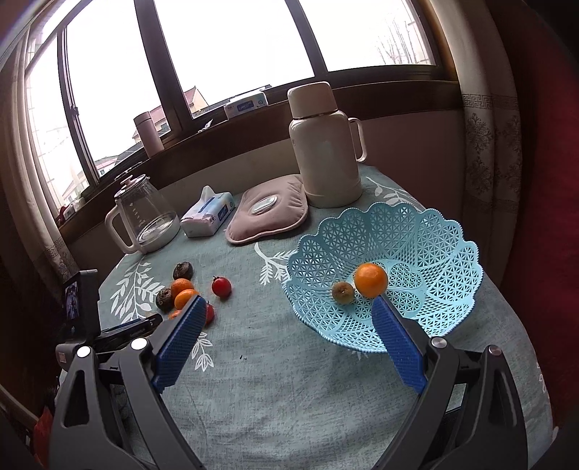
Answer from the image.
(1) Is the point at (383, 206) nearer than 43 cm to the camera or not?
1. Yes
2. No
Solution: 1. Yes
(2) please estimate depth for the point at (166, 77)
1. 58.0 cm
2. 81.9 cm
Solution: 1. 58.0 cm
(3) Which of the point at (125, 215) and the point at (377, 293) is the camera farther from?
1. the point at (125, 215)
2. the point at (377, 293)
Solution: 1. the point at (125, 215)
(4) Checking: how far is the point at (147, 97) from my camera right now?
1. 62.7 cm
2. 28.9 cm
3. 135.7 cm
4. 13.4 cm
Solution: 1. 62.7 cm
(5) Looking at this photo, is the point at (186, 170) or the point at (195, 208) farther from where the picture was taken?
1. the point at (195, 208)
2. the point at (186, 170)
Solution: 2. the point at (186, 170)
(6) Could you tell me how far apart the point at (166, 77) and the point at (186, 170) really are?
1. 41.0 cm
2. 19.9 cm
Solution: 1. 41.0 cm
